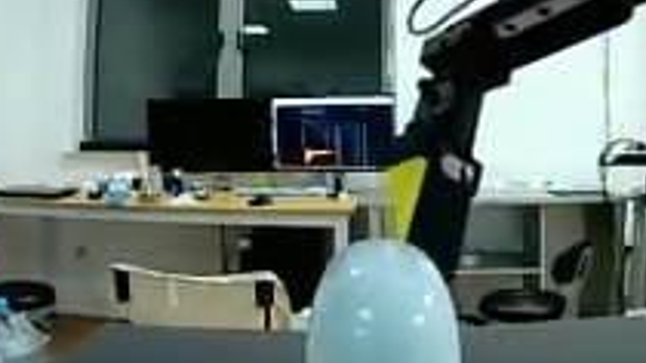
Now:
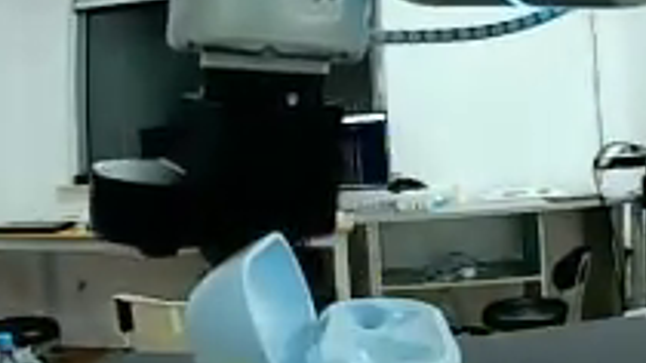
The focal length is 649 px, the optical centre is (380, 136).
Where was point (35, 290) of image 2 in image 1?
[33, 255]
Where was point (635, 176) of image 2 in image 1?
[640, 175]
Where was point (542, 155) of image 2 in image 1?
[548, 147]
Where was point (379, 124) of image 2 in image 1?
[387, 107]
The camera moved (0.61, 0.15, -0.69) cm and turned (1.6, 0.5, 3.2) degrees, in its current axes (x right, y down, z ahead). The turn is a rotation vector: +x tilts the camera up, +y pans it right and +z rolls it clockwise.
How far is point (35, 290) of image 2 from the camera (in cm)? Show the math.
In image 1: (33, 255)
Lens distortion: too large to triangulate
Estimated depth ≈ 272.1 cm
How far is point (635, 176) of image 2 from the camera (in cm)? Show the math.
In image 1: (640, 175)
Lens distortion: too large to triangulate
Estimated depth ≈ 234.6 cm
